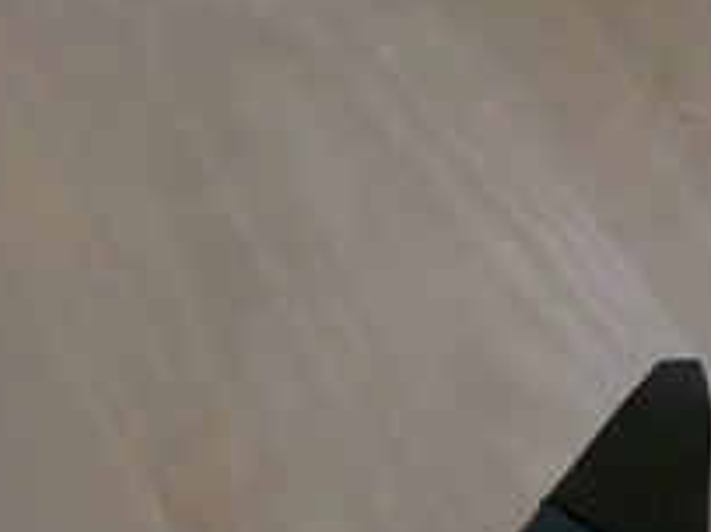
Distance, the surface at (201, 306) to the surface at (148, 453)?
Roughly 2.8 cm.
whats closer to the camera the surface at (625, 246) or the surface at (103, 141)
The surface at (625, 246).
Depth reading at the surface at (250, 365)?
Roughly 22.0 cm.
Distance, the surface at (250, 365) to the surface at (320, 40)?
Roughly 6.8 cm.
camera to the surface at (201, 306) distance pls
Roughly 22.6 cm.
